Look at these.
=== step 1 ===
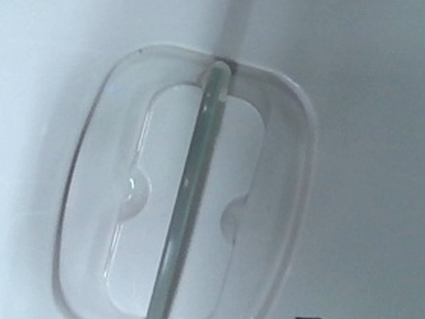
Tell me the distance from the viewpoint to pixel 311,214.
0.257 meters
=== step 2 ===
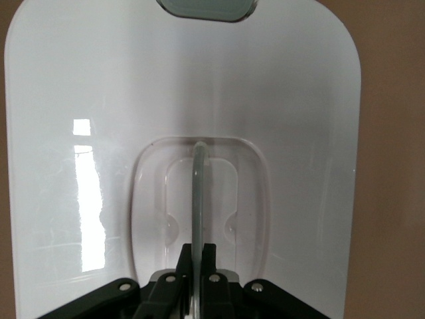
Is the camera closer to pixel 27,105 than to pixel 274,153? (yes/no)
yes
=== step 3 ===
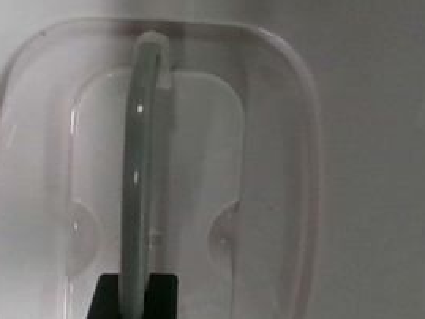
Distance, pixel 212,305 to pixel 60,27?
0.097 meters
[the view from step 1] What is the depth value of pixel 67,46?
0.225 meters
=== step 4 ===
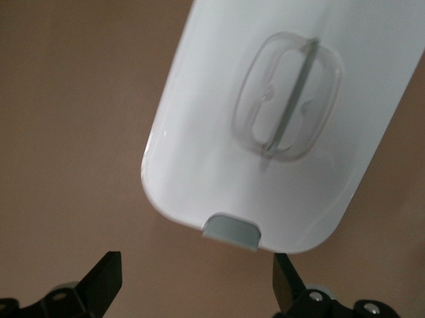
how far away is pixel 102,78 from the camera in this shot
0.389 meters
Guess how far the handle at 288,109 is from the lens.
0.267 meters
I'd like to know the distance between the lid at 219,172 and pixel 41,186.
0.319 meters
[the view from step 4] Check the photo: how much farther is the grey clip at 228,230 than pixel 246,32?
0.043 meters
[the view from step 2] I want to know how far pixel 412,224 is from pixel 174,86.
0.425 meters
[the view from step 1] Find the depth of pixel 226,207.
0.251 meters
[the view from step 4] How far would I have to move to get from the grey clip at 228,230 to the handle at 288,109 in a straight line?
0.147 meters
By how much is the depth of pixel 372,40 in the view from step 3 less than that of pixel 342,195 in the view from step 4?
0.103 meters
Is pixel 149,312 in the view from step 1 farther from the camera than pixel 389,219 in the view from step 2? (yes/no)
no
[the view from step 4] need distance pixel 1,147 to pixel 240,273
0.450 meters
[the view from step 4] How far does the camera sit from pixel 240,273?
0.472 meters
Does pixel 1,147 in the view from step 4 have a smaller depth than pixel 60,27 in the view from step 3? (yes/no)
no
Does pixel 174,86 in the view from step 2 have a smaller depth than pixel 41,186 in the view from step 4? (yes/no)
yes
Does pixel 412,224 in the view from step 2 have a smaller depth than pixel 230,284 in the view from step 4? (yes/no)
yes
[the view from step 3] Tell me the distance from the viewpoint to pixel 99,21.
0.171 meters
